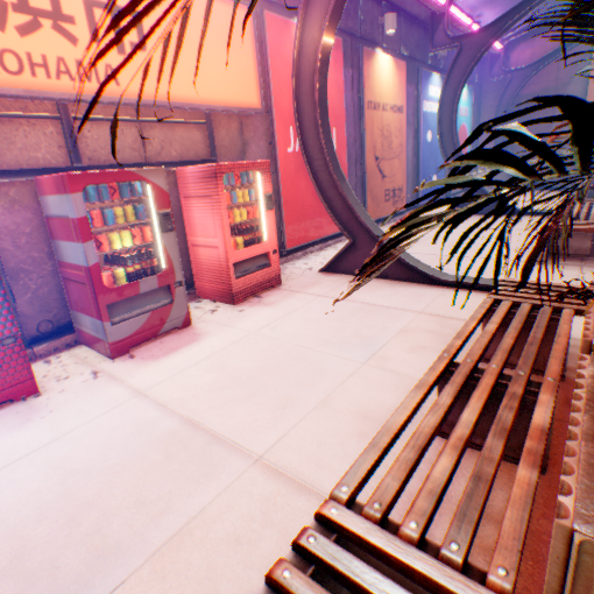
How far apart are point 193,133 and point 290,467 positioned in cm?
521

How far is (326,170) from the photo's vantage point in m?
6.24

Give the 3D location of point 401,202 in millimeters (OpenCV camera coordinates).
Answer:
(3347, -3078, 11946)

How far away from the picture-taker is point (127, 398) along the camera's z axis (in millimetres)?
3458

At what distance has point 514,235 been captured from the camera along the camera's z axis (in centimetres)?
848

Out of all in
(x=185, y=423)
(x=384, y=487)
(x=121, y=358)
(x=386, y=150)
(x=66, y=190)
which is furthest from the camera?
(x=386, y=150)

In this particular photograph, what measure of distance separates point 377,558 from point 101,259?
14.9 ft

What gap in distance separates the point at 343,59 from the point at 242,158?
4.24m

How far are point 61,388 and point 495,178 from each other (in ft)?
66.9

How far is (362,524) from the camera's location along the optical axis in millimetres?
1418

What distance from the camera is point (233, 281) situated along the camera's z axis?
18.1 feet

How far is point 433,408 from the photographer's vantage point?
2.02m

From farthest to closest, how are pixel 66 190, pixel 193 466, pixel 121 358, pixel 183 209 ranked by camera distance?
pixel 183 209 > pixel 121 358 > pixel 66 190 > pixel 193 466

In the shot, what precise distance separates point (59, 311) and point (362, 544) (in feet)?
15.3

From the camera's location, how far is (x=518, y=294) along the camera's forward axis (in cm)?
345

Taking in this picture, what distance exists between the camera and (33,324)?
14.7ft

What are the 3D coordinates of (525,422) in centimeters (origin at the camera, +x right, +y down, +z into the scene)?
(137, 74, 229)

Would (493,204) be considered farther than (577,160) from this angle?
Yes

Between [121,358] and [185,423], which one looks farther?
[121,358]

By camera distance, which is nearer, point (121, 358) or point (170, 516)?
point (170, 516)

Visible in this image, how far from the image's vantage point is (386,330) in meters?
4.39

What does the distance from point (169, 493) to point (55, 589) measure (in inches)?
26.7

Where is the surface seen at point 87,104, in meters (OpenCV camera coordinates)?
(-2.56, -2.36, 4.42)
